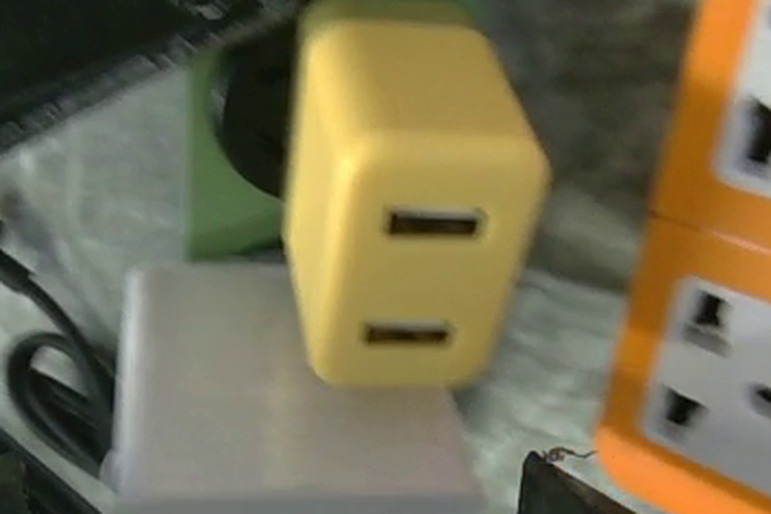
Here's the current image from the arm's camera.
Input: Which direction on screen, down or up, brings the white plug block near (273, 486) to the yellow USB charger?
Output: up
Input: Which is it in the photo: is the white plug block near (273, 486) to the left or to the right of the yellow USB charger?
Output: left
